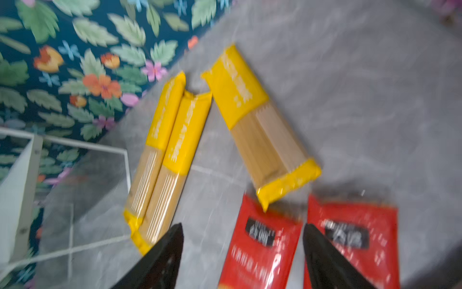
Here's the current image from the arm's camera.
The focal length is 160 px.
Query: Is the gripper situated to the left of the inner red pack located at (x=260, y=254)?
1) No
2) Yes
Result: 2
Query: On which side of the gripper does the yellow pack located at (x=281, y=166) appear in the picture, right or left?
1) right
2) left
Result: 1
Query: To get the yellow pack located at (x=281, y=166) onto the inner red pack located at (x=260, y=254), is the required image direction down or up?
1) down
2) up
Result: 1
